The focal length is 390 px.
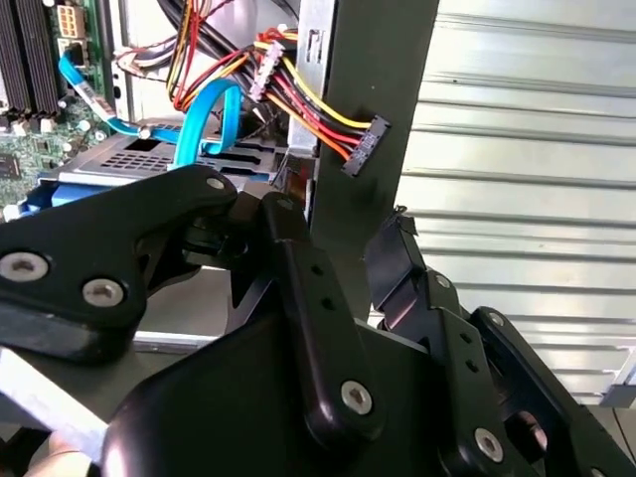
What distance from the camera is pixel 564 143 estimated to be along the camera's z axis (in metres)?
0.352

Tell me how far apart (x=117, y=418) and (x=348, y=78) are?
13.8 cm

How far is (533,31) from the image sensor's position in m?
0.307

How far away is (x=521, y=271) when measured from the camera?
1.363 ft

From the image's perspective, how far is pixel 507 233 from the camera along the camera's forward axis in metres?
0.393

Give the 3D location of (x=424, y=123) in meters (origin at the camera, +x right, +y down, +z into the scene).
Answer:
(0.094, -0.098, 0.339)

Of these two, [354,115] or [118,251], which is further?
[354,115]

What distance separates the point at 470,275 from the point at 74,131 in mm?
392

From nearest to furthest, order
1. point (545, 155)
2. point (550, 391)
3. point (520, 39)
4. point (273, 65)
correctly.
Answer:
point (550, 391)
point (273, 65)
point (520, 39)
point (545, 155)

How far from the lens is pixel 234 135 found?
0.226m

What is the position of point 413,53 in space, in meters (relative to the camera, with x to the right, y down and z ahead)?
(0.037, -0.070, 0.149)

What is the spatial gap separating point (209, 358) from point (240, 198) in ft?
0.189

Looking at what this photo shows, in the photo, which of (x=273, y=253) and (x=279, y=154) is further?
(x=279, y=154)

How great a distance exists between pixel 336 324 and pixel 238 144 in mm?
222

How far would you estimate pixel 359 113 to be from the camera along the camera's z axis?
159 millimetres

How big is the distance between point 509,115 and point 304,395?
348 mm

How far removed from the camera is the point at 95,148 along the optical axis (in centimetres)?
23.2

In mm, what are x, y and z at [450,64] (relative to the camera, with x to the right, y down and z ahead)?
(109, -140, 317)

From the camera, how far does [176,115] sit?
1.045 feet

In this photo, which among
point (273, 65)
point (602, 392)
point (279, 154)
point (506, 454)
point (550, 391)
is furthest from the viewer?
point (602, 392)

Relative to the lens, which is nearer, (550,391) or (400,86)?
(550,391)

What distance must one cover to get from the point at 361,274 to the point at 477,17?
0.238m

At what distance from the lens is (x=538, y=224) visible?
39.0 centimetres
